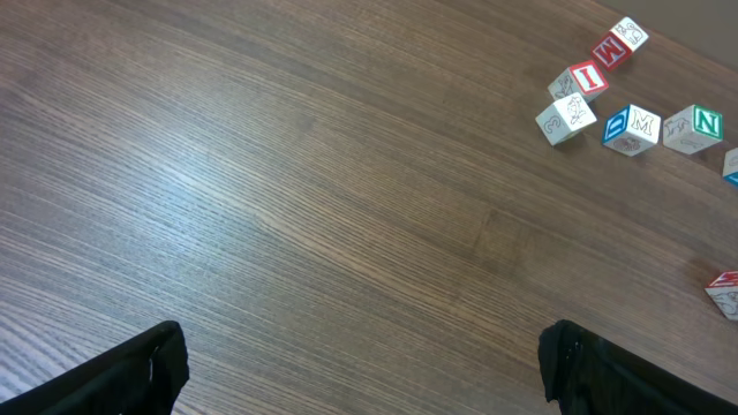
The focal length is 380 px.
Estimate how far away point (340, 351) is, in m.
0.258
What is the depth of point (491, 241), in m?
0.300
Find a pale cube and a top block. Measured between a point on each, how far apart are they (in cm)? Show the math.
Pale cube: at (567, 115), depth ~ 31.3 cm
Top block: at (626, 36), depth ~ 35.0 cm
Offset in the image plane ~ 11.4 cm
Depth offset = 35.0 - 31.3 = 3.7 cm
Distance = sqrt(offset in the image plane**2 + depth offset**2) = sqrt(11.4**2 + 3.7**2) = 12.0 cm
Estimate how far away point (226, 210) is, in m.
0.272
